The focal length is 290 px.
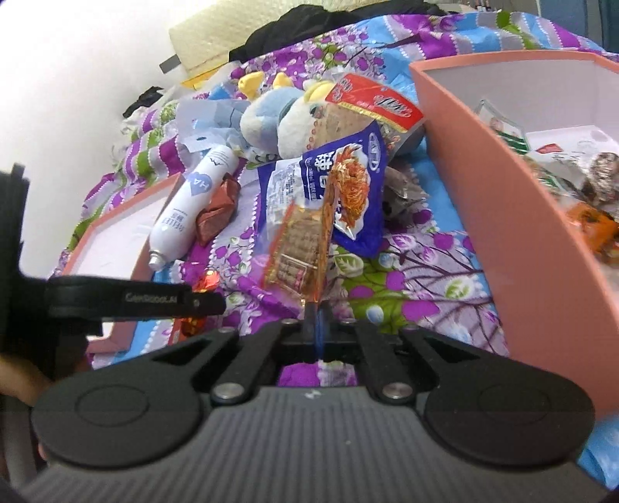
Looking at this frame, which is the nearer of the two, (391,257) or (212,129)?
(391,257)

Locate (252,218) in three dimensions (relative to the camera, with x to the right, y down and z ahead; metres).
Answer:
(-0.078, -0.026, 0.352)

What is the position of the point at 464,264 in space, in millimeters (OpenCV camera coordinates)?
(121, 20, 209)

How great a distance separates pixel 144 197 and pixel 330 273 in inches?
18.59

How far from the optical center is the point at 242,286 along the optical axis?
9.95 inches

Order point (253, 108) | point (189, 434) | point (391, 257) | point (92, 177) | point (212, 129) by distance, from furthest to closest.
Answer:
point (92, 177)
point (212, 129)
point (253, 108)
point (391, 257)
point (189, 434)

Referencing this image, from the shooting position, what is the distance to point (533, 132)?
0.936 feet

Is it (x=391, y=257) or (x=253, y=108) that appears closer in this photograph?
(x=391, y=257)

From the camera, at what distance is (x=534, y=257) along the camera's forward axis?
102 millimetres

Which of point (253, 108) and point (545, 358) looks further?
point (253, 108)

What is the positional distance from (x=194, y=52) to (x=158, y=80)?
1.323 ft

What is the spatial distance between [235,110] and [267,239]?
299mm

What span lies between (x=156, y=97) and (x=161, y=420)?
7.027 feet

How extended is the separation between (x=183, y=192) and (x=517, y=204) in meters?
0.390

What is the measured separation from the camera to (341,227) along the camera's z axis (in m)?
0.269

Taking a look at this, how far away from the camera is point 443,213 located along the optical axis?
0.851 ft

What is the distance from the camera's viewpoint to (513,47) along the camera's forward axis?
0.407 metres

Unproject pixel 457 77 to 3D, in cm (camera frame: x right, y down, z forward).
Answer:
(16.2, -18.4, 26.0)

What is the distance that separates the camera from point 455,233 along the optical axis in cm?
23.0

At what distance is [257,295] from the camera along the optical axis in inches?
9.66

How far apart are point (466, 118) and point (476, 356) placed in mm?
147

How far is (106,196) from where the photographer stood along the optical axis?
69.4 cm

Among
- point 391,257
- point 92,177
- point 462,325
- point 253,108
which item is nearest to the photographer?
point 462,325
